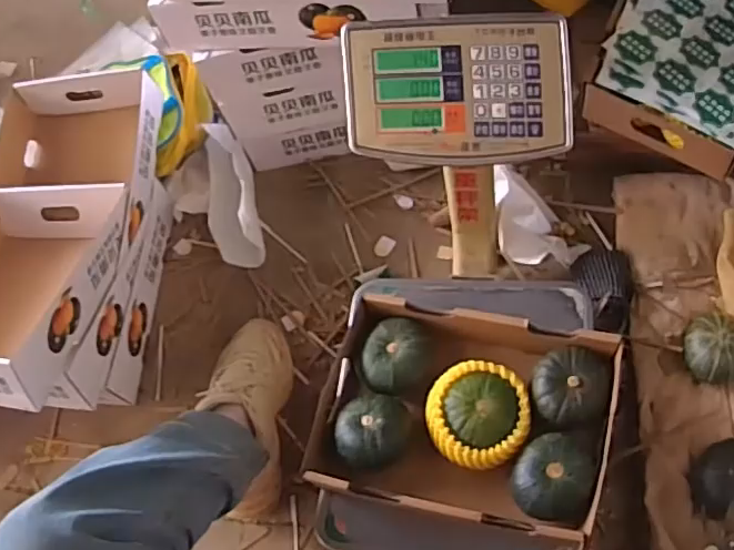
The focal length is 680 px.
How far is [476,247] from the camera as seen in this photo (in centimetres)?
87.2

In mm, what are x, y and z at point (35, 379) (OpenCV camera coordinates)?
(-368, 124, 697)

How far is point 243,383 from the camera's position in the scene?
816 millimetres

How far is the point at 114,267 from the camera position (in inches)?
34.17

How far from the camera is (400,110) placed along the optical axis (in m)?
0.673

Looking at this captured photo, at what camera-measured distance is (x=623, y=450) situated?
0.791m

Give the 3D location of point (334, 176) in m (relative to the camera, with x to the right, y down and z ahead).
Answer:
(-0.049, -0.153, 1.053)

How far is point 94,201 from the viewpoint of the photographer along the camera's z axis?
3.104ft

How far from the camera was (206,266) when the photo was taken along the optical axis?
1.013 meters

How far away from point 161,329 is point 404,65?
54.9 cm

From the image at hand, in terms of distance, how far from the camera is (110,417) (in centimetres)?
92.2

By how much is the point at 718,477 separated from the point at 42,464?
0.914 meters

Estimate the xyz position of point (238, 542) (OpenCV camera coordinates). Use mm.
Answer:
(-149, 340, 804)

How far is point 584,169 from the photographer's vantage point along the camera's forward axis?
37.97 inches
